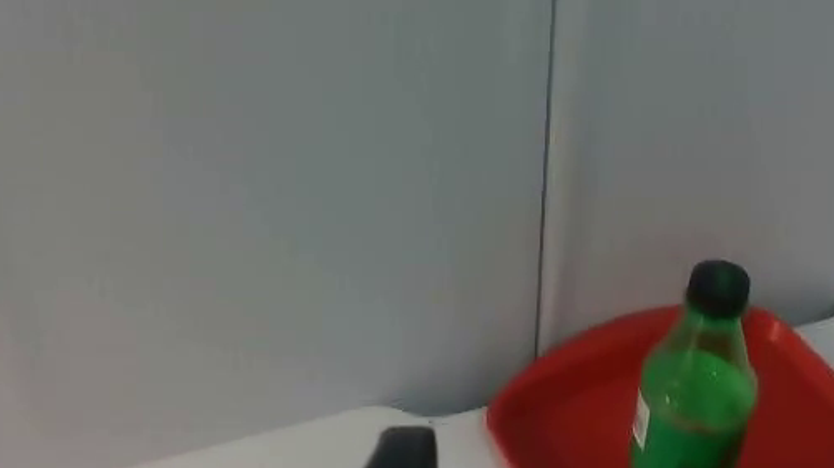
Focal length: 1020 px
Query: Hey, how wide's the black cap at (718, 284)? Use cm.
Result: about 3.0 cm
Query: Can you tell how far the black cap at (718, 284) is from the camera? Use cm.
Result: about 50.7 cm
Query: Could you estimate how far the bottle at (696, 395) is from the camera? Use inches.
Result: about 21.2 in
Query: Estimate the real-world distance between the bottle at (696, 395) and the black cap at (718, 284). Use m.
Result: about 0.069 m
